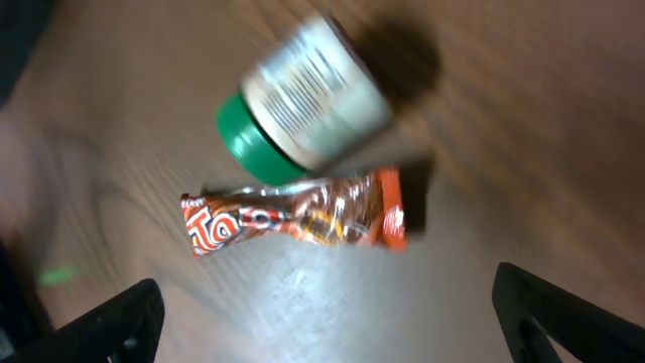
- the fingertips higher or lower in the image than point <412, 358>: higher
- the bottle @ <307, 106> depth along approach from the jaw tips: 88 millimetres
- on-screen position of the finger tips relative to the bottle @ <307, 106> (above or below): below
